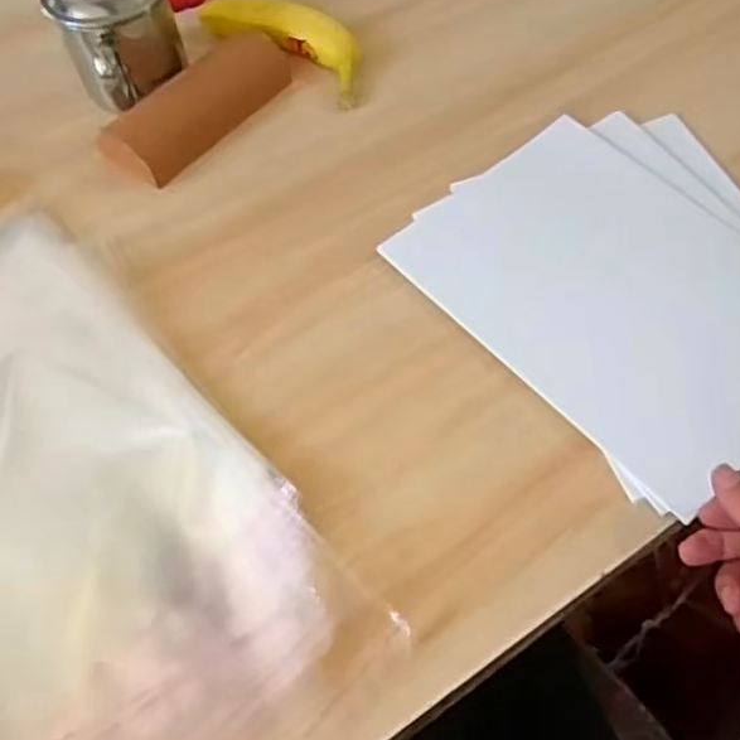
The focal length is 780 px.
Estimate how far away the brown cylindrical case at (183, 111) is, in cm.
61.7
